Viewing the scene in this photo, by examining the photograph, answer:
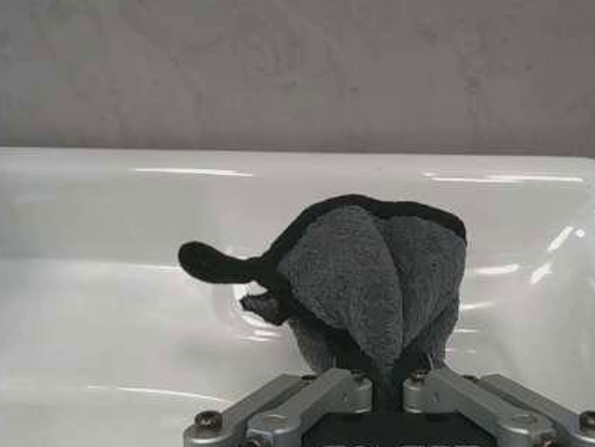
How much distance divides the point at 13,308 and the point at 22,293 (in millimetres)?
11

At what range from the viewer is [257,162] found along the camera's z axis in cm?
33.5

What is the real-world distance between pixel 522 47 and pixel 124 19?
21.1 cm

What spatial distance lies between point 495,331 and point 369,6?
18.6 centimetres

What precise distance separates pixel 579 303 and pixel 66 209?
0.297 m

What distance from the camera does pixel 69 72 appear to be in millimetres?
334

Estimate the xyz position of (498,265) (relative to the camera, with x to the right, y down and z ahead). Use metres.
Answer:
(0.115, 0.024, 0.320)

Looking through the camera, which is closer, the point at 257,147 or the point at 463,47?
the point at 463,47

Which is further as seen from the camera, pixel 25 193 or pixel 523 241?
pixel 25 193

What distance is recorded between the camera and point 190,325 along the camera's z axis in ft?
1.093

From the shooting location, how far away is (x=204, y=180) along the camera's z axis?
334 mm

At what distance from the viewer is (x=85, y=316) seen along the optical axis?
344 millimetres

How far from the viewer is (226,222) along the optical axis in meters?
0.340

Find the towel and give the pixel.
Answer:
[359,278]

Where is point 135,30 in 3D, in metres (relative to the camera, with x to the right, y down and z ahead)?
(-0.086, -0.103, 0.314)

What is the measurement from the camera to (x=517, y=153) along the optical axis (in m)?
0.332

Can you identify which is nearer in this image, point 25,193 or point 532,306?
point 532,306

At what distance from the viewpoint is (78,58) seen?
1.075 feet
